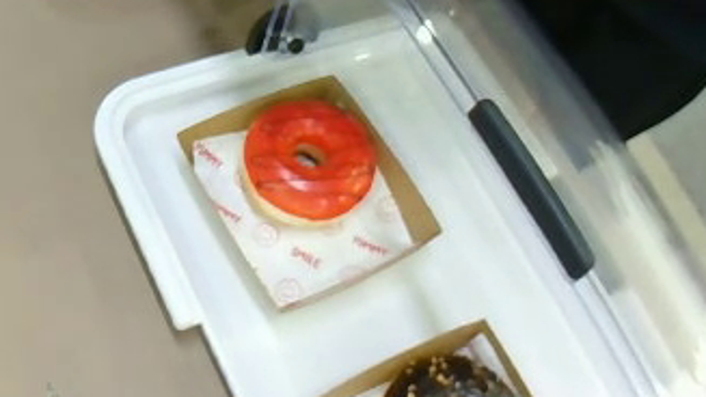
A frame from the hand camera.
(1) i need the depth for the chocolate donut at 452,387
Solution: Looks like 45.6 centimeters.
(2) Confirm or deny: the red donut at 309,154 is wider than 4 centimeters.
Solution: yes
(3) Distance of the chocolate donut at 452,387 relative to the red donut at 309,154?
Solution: Around 18.0 centimeters.
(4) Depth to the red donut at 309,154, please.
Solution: Somewhere near 52.3 centimeters.
